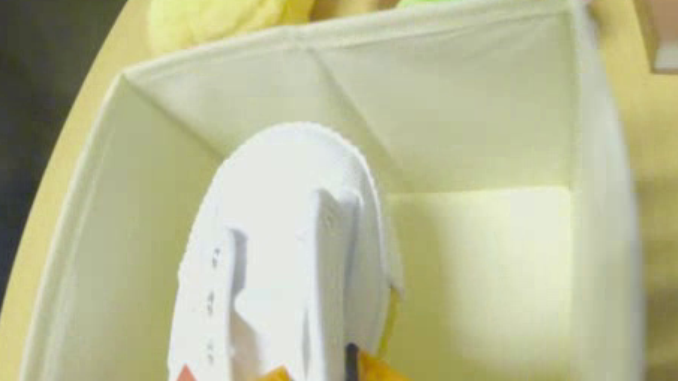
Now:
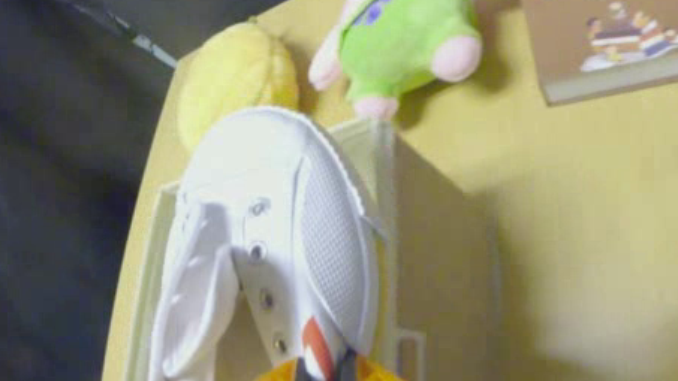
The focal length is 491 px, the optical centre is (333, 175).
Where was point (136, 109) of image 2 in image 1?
[87, 11]
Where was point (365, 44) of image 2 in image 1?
out of view
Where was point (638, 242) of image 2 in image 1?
out of view
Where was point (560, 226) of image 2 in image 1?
[658, 220]
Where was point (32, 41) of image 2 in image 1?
out of view
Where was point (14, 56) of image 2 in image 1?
out of view
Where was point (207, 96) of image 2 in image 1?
out of view
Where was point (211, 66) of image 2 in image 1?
out of view
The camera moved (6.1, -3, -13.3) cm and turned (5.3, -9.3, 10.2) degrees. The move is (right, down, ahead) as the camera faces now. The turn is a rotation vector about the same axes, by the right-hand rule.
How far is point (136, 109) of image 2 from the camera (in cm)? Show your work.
In image 1: (87, 11)
Lens distortion: too large to triangulate
Estimated depth ≈ 97.7 cm
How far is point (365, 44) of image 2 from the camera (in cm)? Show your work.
In image 1: out of view, so can't triangulate
Estimated depth ≈ 41.0 cm
